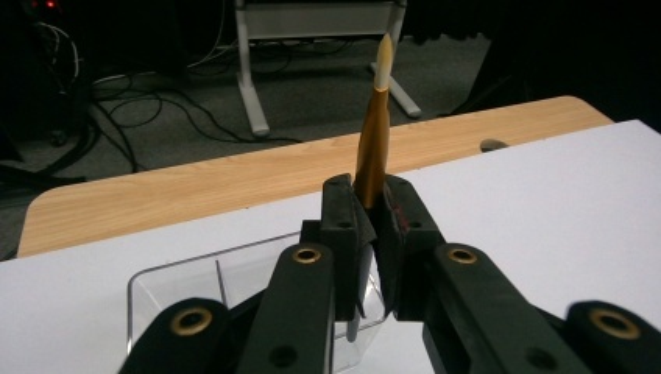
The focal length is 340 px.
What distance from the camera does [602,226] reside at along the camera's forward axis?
14.48 inches

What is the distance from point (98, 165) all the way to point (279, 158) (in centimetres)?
116.0

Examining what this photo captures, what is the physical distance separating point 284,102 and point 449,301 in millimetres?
1626

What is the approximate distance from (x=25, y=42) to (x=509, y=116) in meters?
1.435

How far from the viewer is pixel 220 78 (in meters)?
1.719

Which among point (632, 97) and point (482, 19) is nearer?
point (632, 97)

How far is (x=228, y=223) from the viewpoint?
1.063 ft

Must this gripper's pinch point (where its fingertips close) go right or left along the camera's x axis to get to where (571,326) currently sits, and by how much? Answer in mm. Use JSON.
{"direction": "right", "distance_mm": 31}

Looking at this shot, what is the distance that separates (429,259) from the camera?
0.075 m

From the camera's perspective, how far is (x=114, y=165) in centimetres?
126.4

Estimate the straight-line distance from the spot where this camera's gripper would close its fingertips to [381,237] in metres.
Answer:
0.021

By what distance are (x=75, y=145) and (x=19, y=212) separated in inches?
12.35

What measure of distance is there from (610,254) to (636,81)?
32.60 inches

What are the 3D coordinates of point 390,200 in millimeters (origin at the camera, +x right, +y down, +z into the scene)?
(16, 4, 94)

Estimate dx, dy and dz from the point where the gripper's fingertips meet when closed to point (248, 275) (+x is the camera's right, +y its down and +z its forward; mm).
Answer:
(-61, 47, 97)

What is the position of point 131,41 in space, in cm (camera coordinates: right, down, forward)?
(-85.5, -62.7, 144.0)

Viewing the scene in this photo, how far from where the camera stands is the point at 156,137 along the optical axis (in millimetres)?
1386

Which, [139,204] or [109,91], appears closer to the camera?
[139,204]

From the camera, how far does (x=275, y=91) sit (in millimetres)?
1671

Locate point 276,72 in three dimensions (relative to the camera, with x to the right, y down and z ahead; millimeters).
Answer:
(-288, -610, 1792)

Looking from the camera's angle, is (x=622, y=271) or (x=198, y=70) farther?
(x=198, y=70)

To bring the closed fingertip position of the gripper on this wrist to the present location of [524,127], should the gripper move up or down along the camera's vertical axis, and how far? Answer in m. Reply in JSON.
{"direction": "up", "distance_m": 0.100}

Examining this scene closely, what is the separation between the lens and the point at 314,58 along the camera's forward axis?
6.315ft

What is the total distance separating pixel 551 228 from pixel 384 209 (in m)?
0.348

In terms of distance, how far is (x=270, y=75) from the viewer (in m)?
1.762

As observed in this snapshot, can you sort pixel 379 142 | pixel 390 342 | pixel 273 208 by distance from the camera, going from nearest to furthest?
1. pixel 379 142
2. pixel 390 342
3. pixel 273 208

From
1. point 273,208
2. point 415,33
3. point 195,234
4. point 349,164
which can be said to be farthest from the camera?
point 415,33
